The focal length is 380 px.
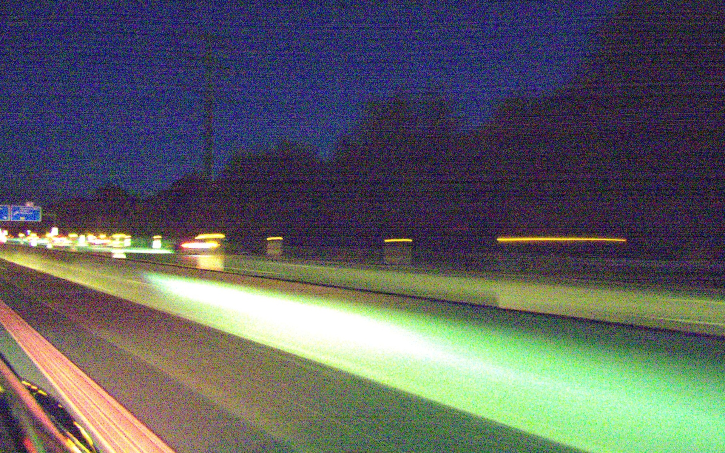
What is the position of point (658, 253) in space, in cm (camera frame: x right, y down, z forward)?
(1400, 128, 1747)

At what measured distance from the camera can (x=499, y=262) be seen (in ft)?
67.0

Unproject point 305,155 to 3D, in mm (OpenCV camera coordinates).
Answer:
(-7106, -9364, 52173)

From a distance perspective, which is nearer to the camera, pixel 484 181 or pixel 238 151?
pixel 484 181

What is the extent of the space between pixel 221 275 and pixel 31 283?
542 cm

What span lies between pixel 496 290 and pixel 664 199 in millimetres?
13967

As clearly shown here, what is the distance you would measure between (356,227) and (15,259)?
2198 centimetres

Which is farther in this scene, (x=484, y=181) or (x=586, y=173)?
(x=484, y=181)

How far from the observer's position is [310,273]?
1520cm

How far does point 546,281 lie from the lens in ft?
43.5

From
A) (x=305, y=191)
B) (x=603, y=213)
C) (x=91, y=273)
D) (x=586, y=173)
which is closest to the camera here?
(x=91, y=273)

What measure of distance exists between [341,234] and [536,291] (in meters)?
23.2

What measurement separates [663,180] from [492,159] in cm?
969

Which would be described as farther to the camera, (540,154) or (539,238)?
(540,154)

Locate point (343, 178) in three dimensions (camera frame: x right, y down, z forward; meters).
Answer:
(-1.41, -4.96, 40.84)

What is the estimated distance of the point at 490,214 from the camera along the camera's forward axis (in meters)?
29.8

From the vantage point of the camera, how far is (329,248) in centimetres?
3004

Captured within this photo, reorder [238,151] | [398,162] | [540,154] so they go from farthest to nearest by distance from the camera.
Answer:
[238,151] → [398,162] → [540,154]

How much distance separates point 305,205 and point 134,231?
50.6m

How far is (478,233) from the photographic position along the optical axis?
25.3 meters

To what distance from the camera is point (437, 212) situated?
94.1 feet

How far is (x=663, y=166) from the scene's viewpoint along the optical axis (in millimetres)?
20184

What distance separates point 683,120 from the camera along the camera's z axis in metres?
19.6
